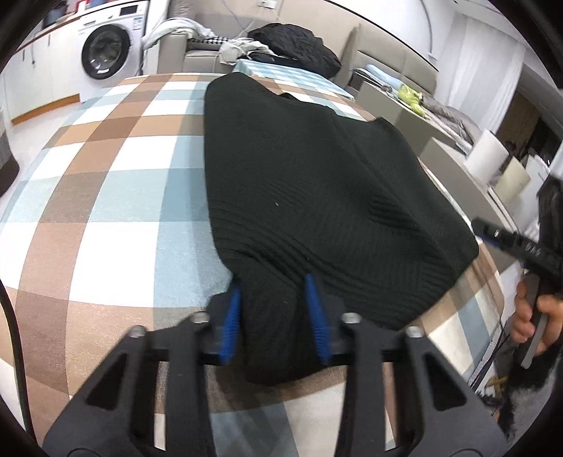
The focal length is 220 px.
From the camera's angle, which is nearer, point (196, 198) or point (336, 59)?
point (196, 198)

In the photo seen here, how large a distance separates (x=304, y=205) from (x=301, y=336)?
0.337 ft

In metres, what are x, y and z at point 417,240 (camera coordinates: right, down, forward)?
(0.140, 0.018, 0.180)

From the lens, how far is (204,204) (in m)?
0.174

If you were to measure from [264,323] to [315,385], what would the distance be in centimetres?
5.4

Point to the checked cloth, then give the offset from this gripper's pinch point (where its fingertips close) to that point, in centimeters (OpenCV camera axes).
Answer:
[116, 182], offset (-14.9, -7.2, 3.2)

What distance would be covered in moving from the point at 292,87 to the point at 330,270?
54.0cm

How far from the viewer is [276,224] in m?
0.158

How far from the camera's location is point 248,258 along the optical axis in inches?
5.45

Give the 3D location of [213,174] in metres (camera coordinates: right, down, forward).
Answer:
(-0.053, -0.041, 0.178)

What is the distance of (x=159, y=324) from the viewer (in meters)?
0.106

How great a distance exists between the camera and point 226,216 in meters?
0.154

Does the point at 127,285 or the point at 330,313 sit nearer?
the point at 330,313

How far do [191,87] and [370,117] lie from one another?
1.544 feet

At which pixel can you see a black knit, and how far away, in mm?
(316, 182), 198 mm

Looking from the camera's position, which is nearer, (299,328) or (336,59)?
(299,328)

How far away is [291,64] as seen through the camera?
1.405 meters

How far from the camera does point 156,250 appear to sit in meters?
0.136

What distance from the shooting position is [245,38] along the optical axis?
1242 millimetres
